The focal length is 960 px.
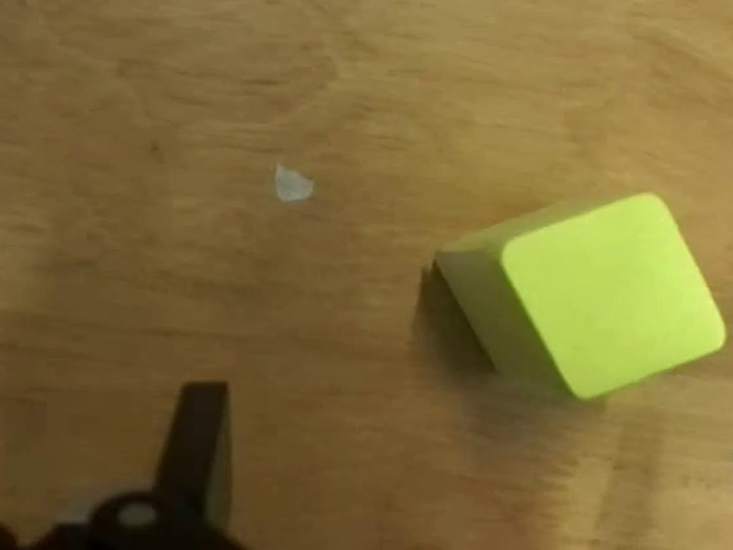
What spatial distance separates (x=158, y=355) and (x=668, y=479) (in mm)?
104

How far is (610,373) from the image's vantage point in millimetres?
155

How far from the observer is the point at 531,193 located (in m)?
0.185

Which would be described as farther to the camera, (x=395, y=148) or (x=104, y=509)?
(x=395, y=148)

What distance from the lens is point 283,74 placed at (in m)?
0.174

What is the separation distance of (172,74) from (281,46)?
2.0 cm

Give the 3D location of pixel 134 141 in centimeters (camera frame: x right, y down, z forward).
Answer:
(-4.1, -2.3, 16.9)

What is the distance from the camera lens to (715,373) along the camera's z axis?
7.67 inches

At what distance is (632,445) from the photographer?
19.1cm

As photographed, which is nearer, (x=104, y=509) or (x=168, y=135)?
(x=104, y=509)

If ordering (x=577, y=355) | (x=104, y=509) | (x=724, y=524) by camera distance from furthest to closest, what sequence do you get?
(x=724, y=524)
(x=577, y=355)
(x=104, y=509)

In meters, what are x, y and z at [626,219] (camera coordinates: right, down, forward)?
(0.041, -0.009, 0.156)

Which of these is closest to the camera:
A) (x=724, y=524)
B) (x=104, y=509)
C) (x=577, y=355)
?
(x=104, y=509)

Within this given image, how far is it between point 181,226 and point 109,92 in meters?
0.026

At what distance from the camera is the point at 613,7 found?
7.37 inches

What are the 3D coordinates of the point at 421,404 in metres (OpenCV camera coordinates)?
(0.010, 0.025, 0.182)

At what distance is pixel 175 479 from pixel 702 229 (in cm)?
12.0

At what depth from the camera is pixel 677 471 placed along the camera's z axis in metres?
0.194

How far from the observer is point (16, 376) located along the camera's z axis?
166 millimetres

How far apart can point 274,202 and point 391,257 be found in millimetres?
24

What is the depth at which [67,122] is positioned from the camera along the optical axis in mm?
167

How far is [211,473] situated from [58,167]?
69 millimetres
